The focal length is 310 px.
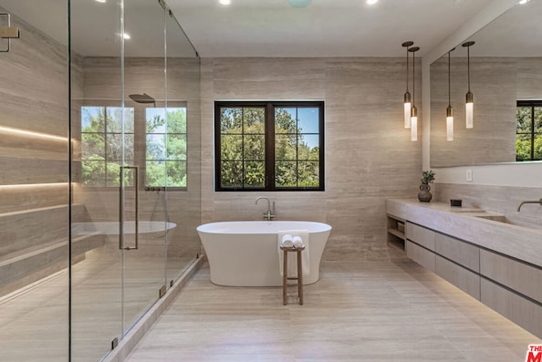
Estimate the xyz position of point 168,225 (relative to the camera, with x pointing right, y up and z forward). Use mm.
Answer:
(-958, -418, 2874)

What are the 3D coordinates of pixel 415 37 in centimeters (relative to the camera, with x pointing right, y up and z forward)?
(164, 162, 343)

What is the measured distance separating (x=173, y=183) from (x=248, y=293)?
1.31 meters

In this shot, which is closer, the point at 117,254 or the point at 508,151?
the point at 117,254

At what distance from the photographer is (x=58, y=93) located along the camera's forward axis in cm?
232

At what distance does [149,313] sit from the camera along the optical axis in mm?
2423

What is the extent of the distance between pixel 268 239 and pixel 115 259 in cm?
148

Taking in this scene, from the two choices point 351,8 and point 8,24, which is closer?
point 8,24

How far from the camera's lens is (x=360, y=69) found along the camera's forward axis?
13.0ft

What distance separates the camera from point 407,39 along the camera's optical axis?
137 inches

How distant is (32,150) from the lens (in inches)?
89.4

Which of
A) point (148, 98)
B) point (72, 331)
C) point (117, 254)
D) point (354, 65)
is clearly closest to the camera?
point (72, 331)

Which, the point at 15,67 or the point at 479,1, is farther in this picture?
the point at 479,1

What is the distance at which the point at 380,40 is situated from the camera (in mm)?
3502

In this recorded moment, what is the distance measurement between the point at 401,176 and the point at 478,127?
1.19m

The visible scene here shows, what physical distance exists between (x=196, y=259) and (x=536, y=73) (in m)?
3.77

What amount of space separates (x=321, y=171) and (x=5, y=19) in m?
3.29

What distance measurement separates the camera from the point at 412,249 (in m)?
3.26

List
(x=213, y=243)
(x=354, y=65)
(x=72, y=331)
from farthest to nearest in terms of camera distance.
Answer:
(x=354, y=65), (x=213, y=243), (x=72, y=331)

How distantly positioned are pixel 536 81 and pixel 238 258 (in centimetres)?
296

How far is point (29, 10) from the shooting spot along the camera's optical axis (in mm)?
2066

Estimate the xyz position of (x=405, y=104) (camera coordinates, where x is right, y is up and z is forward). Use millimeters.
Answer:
(1624, 925, 3652)

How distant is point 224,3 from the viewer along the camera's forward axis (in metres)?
2.78
